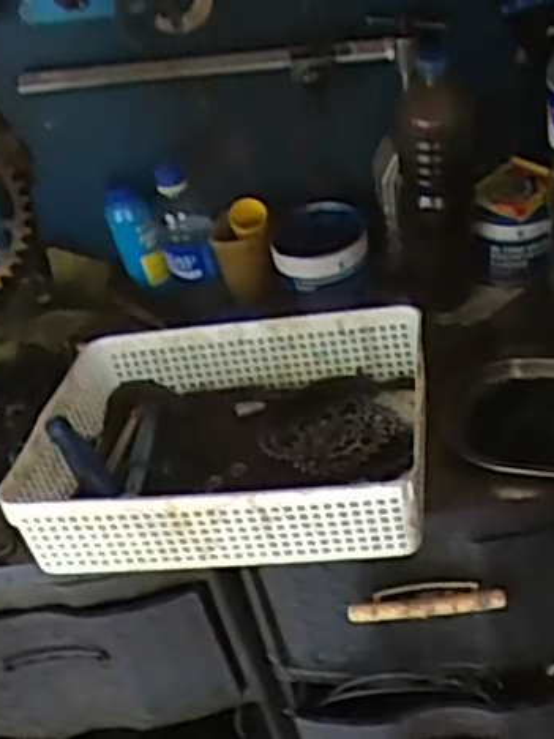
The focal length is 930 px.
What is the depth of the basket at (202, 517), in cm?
81.3
